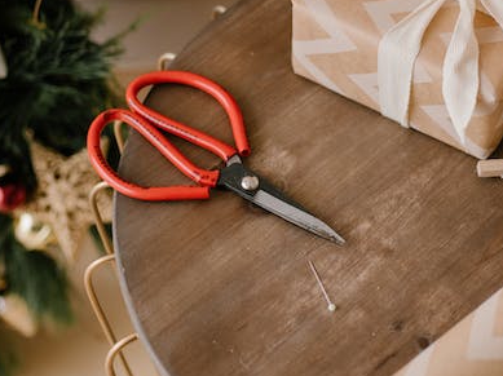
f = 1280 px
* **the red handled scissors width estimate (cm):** 7.3
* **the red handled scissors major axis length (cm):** 16.1
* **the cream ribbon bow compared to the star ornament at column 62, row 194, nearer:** cream ribbon bow
